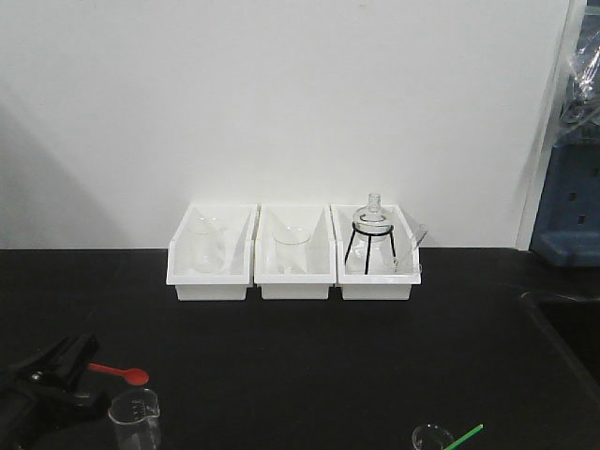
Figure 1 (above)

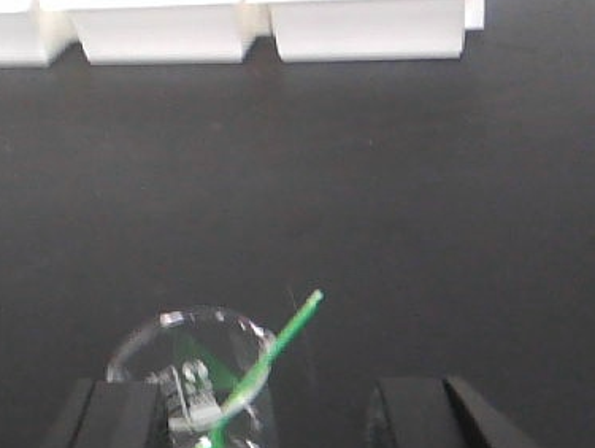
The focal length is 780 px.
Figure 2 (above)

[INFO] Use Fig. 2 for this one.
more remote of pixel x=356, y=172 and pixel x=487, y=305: pixel x=356, y=172
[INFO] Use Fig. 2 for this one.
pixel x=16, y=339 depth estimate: 35.1 cm
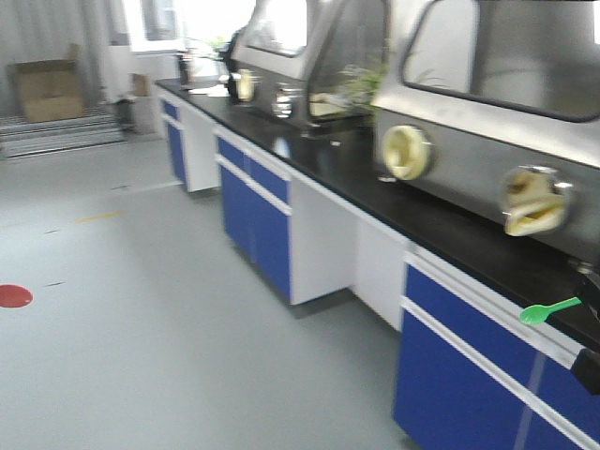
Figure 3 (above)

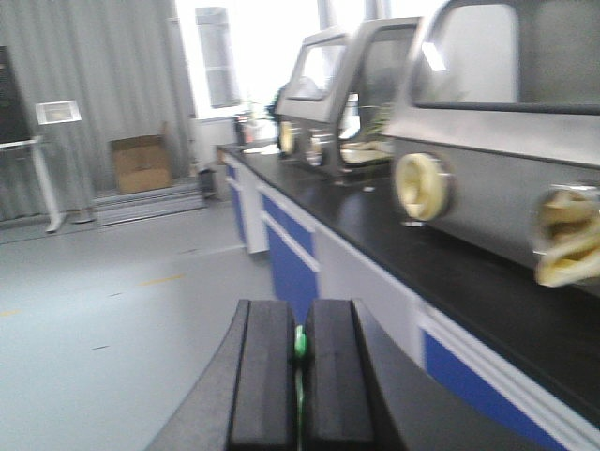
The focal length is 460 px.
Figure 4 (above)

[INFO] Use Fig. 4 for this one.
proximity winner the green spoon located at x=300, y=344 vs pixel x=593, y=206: the green spoon located at x=300, y=344
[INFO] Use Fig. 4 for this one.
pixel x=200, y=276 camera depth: 284.5 cm
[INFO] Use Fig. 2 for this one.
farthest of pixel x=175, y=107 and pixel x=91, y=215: pixel x=175, y=107
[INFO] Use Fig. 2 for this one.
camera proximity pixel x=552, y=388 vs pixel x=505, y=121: pixel x=552, y=388
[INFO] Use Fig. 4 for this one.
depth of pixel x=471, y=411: 7.6 cm
